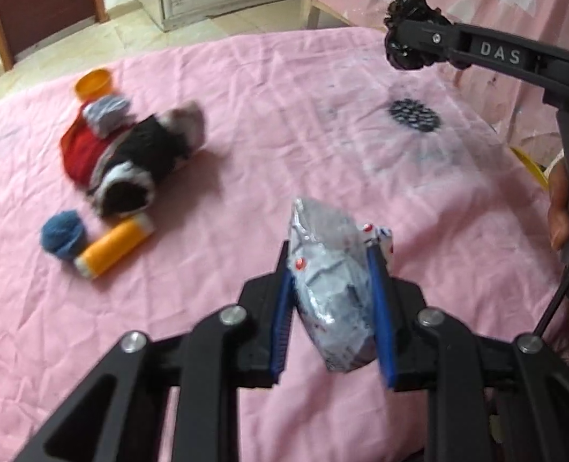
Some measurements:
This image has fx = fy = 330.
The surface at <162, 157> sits 20 centimetres from the camera.
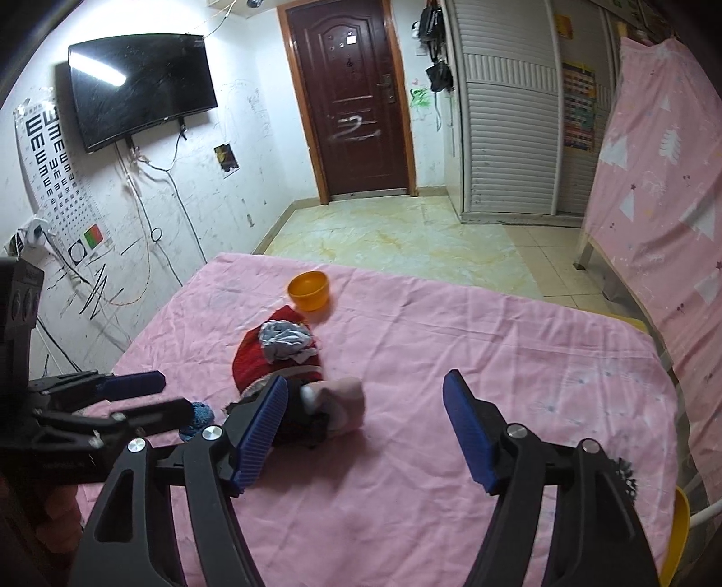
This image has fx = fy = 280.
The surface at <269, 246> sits 203 centimetres from the camera.
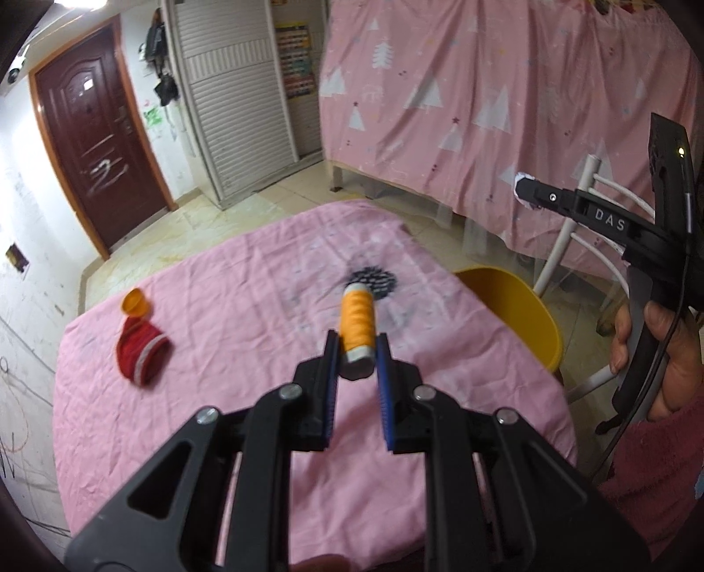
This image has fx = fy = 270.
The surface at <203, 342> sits 24 centimetres from the camera.
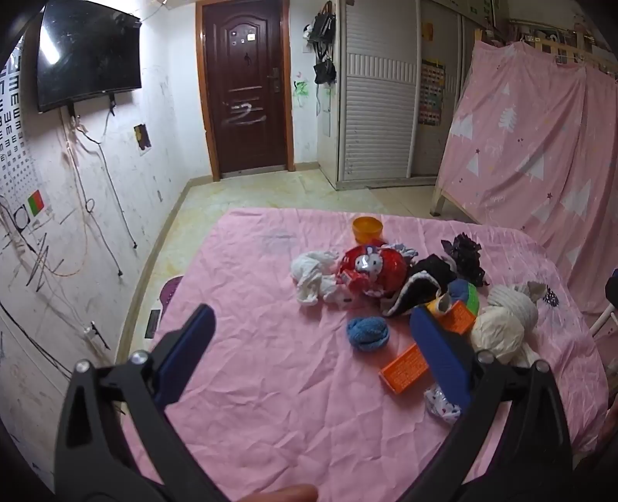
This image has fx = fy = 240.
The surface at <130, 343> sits 85 centimetres from the camera.
